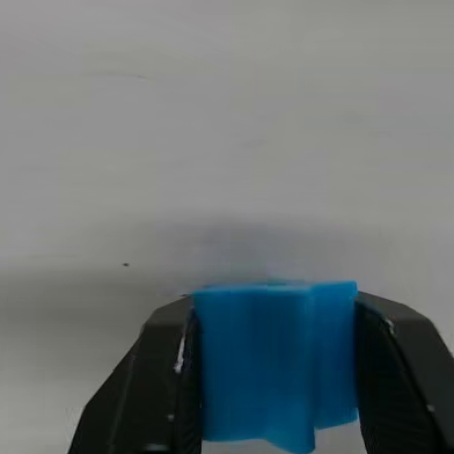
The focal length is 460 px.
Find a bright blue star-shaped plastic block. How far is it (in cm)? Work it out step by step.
Pixel: (279, 360)
Endpoints: (275, 283), (279, 448)
Apparent span = √((279 - 275)² + (448 - 283)²) = 165 px
Actual span ≈ 3.0 cm
Depth = focal length × actual span / apparent span = 460 × 3.0 / 165 = 8.4 cm
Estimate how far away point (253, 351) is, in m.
0.083
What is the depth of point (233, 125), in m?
0.106
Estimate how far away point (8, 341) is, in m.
0.098
